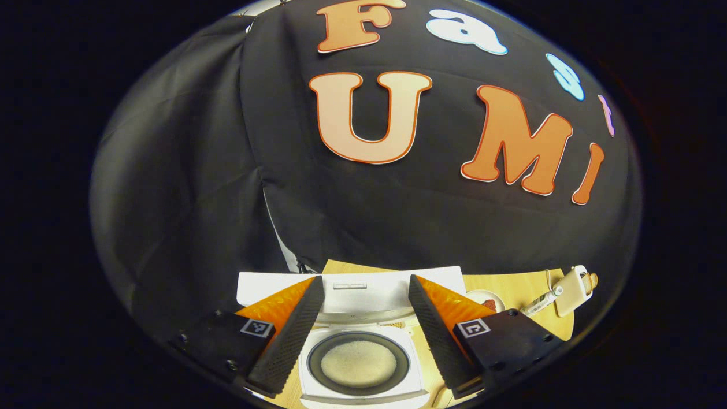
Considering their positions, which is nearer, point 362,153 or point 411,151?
point 411,151

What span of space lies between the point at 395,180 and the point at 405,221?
0.559 feet

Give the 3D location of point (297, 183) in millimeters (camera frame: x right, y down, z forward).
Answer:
(-261, -92, 698)

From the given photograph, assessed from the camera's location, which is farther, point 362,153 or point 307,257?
point 307,257

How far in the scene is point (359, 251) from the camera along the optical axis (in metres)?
0.788

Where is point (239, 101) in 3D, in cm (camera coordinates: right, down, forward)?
(-45.8, -43.0, 46.3)

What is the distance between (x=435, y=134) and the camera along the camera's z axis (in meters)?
0.423

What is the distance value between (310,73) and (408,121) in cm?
34.8

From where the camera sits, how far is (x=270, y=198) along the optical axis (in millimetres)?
728

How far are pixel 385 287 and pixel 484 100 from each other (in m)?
0.505

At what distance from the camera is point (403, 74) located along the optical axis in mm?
351

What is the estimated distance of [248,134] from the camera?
0.558 meters

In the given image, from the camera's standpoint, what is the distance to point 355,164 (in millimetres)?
557

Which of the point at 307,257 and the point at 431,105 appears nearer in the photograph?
the point at 431,105

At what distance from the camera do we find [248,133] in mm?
553

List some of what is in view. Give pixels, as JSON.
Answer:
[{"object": "open white rice cooker", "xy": [362, 365]}]

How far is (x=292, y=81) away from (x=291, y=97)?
7.0cm

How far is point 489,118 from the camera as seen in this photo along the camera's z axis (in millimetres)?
341
